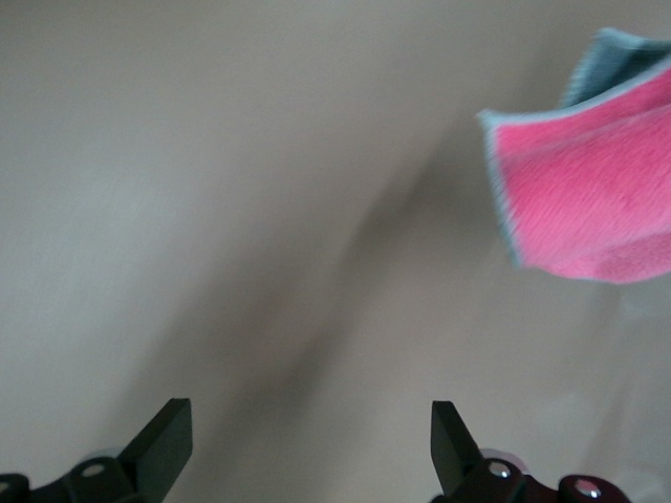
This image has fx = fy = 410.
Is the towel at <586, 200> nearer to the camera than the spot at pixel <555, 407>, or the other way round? The towel at <586, 200>.
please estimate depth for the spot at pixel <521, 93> ~52.5 centimetres.
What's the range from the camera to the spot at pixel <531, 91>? ~53.1 centimetres.
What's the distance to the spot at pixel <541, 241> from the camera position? ~20.1 centimetres.
